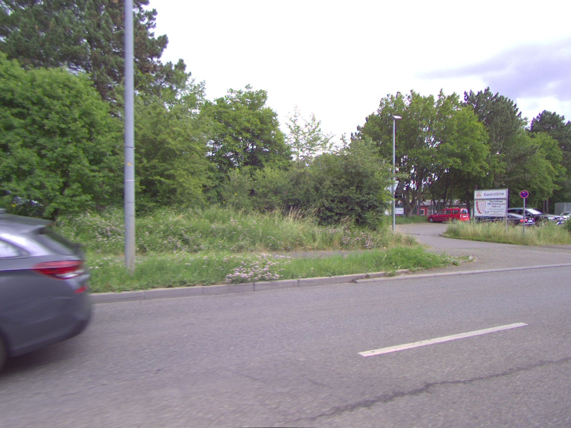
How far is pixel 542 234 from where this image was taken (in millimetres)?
21244

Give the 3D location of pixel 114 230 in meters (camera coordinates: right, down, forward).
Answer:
(-1.71, 0.16, 3.46)

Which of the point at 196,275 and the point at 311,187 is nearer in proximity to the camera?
the point at 196,275

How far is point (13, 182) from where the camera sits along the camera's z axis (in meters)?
9.56

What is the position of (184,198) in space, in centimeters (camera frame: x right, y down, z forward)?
(-360, -53, 1237)

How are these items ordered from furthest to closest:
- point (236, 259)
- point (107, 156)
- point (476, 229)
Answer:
point (476, 229) > point (107, 156) > point (236, 259)

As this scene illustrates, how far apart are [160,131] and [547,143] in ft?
182

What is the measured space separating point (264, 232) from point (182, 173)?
3685 millimetres

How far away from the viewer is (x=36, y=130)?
1035 centimetres

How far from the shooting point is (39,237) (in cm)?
373

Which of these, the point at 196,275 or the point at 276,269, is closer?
the point at 196,275

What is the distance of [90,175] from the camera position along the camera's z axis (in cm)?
1124

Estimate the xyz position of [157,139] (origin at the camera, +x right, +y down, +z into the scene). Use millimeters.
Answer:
(-4827, -2699, 13178)

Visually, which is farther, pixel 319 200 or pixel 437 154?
pixel 437 154

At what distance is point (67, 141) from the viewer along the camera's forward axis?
10.9 meters

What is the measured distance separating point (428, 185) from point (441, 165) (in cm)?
714

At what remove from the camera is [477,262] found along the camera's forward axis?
11216 mm

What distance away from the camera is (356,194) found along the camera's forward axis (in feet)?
51.0

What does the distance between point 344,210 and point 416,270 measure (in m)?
7.04

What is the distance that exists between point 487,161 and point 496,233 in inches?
844

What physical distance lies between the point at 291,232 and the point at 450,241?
10.3 m

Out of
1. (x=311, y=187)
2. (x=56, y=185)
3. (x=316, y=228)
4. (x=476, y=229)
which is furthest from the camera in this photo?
(x=476, y=229)

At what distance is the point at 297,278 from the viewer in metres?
7.27
